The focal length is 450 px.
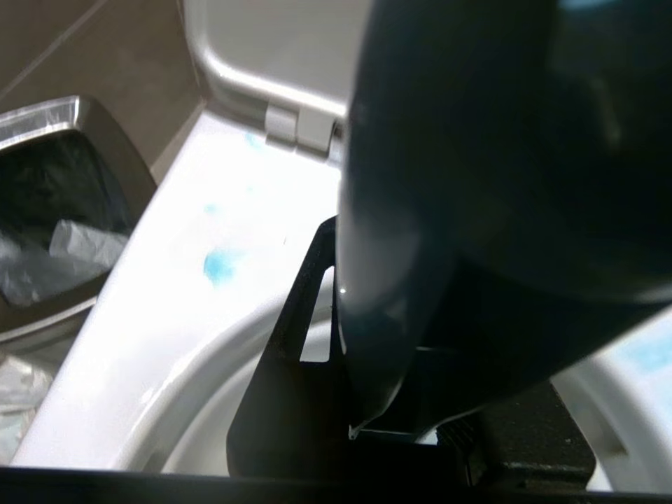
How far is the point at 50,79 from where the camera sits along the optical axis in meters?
0.541

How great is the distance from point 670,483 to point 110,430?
10.99 inches

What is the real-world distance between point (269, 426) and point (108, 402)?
0.171m

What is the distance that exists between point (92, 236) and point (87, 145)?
119mm

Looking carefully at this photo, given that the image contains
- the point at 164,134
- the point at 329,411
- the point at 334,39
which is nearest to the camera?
the point at 329,411

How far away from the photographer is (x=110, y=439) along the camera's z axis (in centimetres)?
19.8

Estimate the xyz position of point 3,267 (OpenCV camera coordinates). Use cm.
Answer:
(-29.3, 1.4, 39.7)

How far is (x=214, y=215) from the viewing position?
0.254 m

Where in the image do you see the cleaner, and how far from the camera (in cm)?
[220,266], 24.1 cm

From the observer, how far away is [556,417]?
76 mm

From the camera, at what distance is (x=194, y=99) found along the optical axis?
836mm

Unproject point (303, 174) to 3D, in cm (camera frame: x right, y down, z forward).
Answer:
(-1.9, -4.7, 27.0)

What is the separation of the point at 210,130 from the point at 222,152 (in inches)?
0.78

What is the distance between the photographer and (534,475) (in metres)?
0.069

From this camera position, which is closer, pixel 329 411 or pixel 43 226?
pixel 329 411

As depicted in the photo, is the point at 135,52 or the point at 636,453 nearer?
the point at 636,453

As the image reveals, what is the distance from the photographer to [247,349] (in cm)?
24.4

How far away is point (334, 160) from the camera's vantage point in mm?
273
